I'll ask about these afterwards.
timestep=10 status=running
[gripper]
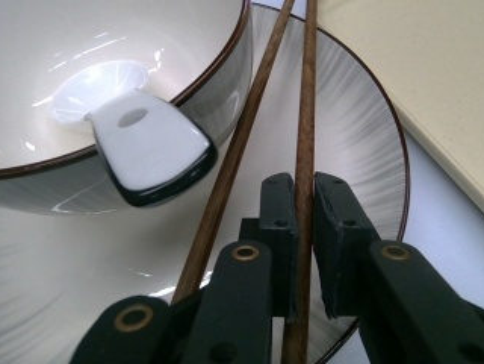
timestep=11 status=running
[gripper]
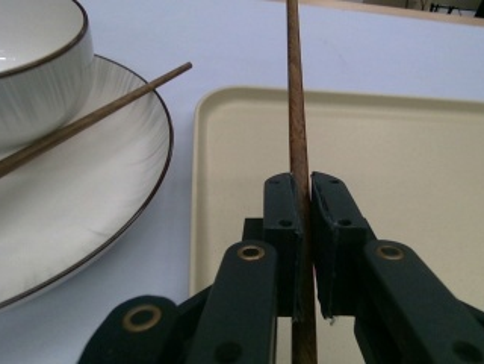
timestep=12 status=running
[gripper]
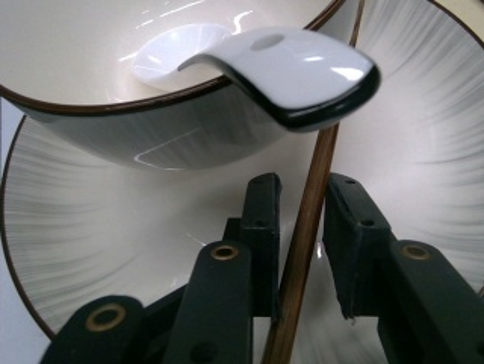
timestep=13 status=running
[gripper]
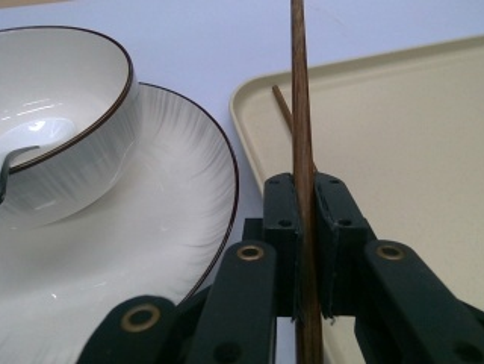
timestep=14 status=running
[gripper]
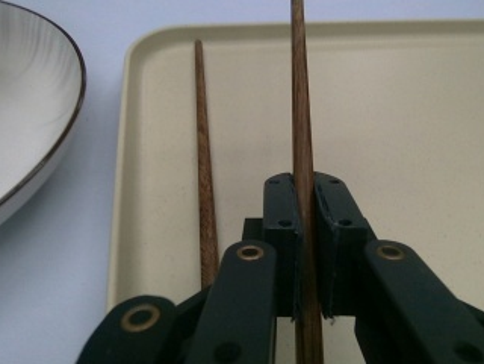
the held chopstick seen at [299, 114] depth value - 11 cm
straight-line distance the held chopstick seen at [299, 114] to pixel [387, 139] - 8 cm
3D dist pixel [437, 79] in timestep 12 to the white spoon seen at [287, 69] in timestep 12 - 11 cm
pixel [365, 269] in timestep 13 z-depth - 7 cm
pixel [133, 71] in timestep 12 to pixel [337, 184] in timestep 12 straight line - 9 cm
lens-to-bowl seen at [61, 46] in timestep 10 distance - 14 cm
